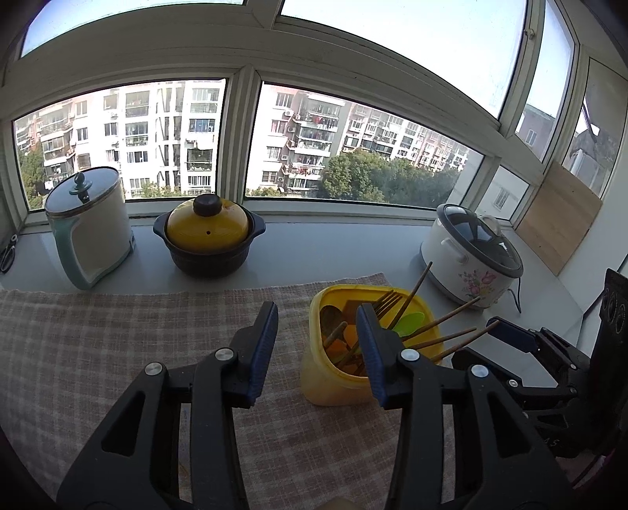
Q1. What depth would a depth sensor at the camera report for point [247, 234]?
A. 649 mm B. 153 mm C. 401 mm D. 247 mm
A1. C

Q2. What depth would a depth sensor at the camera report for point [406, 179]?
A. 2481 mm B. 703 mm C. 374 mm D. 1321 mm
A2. B

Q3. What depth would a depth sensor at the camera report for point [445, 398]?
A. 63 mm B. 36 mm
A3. A

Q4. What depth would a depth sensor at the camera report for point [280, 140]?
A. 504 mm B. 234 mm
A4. A

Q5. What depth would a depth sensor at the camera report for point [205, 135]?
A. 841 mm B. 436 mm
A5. B

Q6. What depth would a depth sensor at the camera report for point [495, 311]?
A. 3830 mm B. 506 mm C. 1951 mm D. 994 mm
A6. B

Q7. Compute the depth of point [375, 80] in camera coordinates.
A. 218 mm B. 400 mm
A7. B

